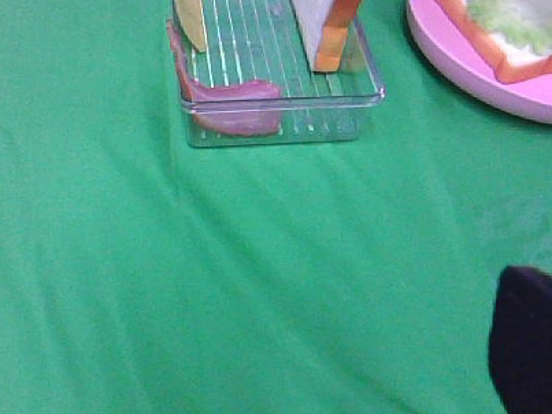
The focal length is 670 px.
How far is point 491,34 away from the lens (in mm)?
516

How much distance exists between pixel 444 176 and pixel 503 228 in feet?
0.161

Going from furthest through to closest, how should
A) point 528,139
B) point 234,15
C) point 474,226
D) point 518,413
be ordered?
point 234,15, point 528,139, point 474,226, point 518,413

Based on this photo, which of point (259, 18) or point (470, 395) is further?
point (259, 18)

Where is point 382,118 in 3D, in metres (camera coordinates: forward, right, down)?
(0.489, 0.076, -0.064)

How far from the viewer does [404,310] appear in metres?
0.404

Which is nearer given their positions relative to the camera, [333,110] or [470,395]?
[470,395]

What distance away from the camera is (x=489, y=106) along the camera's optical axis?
1.669 ft

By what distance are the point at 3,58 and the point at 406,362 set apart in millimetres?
345

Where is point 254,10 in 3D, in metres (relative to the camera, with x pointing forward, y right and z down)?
(0.542, -0.017, -0.161)

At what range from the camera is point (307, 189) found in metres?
0.444

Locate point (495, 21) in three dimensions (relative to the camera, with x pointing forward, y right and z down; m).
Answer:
(0.519, 0.165, -0.141)

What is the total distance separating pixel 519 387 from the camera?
11.9cm

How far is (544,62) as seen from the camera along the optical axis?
0.511 meters

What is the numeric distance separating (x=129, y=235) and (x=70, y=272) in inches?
1.61

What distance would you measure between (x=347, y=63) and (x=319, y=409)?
246mm

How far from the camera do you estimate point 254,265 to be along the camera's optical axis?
0.408 metres

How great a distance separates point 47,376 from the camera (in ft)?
1.167

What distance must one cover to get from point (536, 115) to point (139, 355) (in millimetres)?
314

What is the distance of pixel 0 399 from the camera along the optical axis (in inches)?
13.61

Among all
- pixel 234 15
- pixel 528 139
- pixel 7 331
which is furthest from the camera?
pixel 234 15
